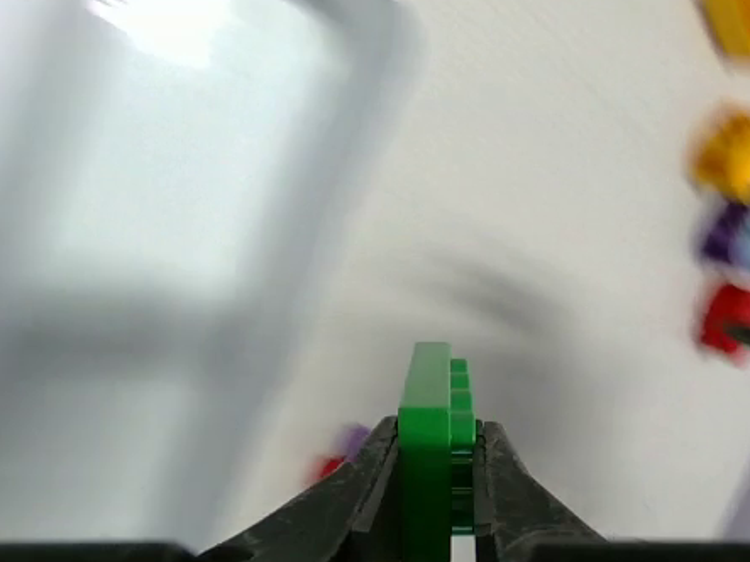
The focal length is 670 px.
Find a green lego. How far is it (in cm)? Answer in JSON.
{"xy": [435, 420], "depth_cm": 12.1}
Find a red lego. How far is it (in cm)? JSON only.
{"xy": [733, 303], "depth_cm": 51.1}
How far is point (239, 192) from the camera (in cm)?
23.6
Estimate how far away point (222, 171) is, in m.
0.229
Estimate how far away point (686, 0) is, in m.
0.357
